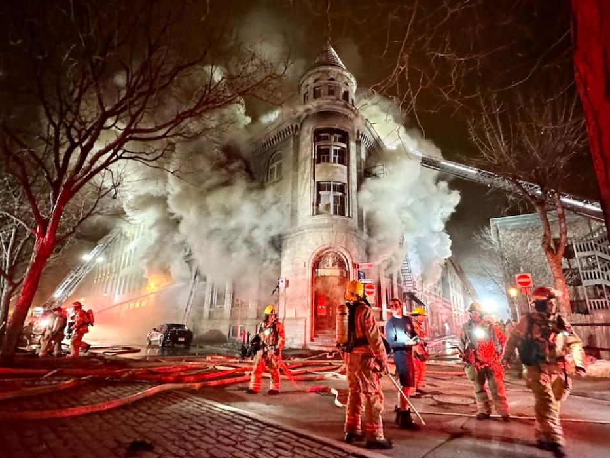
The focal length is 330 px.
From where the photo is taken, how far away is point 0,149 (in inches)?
388

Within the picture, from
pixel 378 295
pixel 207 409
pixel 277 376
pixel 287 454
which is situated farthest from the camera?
pixel 378 295

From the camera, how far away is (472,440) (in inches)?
168

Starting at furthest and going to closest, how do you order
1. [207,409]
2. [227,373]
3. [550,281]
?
[550,281], [227,373], [207,409]

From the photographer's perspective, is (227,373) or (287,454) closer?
(287,454)

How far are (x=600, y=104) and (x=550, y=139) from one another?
43.8ft

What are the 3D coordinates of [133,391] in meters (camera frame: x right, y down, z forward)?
(-3.51, 3.34, 6.90)

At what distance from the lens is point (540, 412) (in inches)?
165

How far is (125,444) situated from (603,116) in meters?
5.21

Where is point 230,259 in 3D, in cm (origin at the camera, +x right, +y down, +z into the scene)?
(-525, 214, 2345)

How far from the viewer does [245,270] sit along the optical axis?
76.3 ft

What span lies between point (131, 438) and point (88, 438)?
1.58 ft

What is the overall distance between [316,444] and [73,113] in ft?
36.3

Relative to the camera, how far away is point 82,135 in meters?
11.1

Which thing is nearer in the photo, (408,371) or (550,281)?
(408,371)

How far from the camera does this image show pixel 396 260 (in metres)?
22.7

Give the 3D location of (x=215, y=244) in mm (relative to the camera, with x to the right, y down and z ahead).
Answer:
(-6269, 1074, 23484)

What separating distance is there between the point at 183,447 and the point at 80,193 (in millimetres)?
19684

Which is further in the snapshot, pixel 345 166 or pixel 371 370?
pixel 345 166

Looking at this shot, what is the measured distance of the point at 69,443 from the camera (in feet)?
13.0

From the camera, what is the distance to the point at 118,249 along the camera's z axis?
146ft

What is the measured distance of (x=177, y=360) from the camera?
1254 centimetres

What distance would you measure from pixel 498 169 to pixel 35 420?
1542 cm
